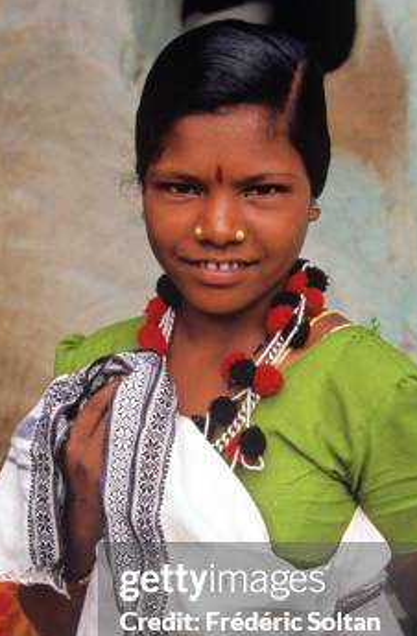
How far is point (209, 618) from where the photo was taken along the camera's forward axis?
53.0 inches

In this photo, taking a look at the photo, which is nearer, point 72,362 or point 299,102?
point 299,102

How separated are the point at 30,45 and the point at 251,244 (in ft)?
5.66

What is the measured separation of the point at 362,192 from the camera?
2.71 m

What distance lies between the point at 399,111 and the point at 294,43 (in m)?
1.32

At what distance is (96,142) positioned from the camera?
2908 millimetres

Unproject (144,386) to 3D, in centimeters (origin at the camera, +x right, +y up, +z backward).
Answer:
(-7, -8, -142)

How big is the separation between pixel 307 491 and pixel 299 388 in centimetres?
11

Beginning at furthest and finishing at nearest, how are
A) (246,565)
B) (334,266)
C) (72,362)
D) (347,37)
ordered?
1. (347,37)
2. (334,266)
3. (72,362)
4. (246,565)

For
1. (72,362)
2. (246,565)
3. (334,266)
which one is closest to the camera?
(246,565)

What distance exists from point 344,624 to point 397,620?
78mm

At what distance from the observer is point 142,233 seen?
291cm

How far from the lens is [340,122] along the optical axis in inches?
107

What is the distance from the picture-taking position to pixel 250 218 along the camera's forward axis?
1.35 metres

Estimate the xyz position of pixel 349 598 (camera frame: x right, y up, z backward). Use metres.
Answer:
(0.16, -0.32, -1.42)

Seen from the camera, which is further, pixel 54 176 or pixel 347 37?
pixel 347 37

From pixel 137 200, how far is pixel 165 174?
5.13 feet

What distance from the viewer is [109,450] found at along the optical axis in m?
1.39

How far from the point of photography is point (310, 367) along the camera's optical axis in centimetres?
138

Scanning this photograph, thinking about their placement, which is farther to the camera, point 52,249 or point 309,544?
point 52,249

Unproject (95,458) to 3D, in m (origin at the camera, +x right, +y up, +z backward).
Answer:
(-0.13, -0.16, -1.42)

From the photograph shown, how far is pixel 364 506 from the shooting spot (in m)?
1.38

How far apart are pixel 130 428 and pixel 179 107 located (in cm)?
35
